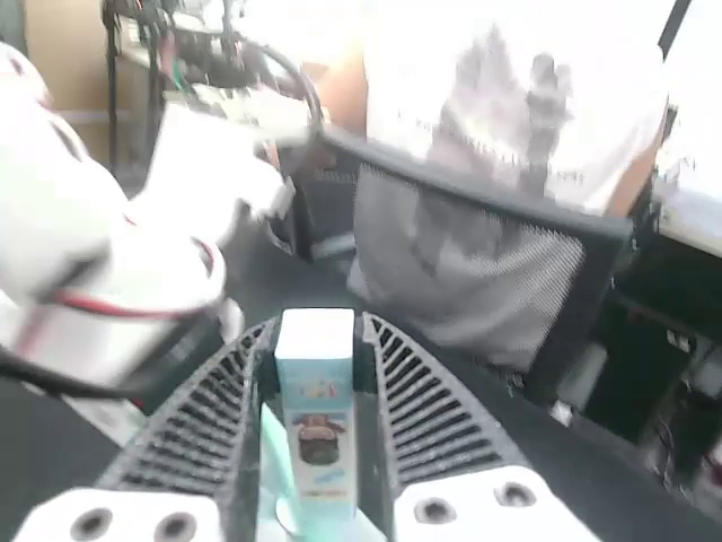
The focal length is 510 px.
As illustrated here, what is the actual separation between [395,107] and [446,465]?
0.510 m

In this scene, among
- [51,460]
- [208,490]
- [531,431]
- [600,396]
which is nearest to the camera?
[208,490]

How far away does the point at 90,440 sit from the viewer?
1.166 ft

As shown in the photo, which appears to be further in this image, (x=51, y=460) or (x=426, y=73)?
(x=426, y=73)

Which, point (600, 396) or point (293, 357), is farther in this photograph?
point (600, 396)

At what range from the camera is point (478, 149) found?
514mm

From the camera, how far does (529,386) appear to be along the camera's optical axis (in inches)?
24.50

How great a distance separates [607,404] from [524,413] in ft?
3.489

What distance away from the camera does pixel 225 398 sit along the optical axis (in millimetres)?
101

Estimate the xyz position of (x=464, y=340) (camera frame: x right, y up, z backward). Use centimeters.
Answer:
(13.4, -9.3, -62.2)

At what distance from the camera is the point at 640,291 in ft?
4.087

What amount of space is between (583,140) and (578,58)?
73 mm

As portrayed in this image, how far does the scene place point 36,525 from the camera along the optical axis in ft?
0.226

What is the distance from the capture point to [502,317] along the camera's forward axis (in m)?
0.585

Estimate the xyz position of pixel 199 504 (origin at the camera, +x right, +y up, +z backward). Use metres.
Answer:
(-0.022, -0.034, -0.073)

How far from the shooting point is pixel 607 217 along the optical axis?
0.478 metres

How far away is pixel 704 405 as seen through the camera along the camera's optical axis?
4.197ft

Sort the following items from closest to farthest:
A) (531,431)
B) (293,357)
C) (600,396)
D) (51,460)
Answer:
(293,357) → (51,460) → (531,431) → (600,396)

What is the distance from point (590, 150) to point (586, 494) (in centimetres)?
29.9

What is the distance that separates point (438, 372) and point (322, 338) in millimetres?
32

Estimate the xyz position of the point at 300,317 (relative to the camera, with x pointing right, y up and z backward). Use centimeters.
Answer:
(-1.3, -1.4, -13.0)

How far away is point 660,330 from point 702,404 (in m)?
0.225
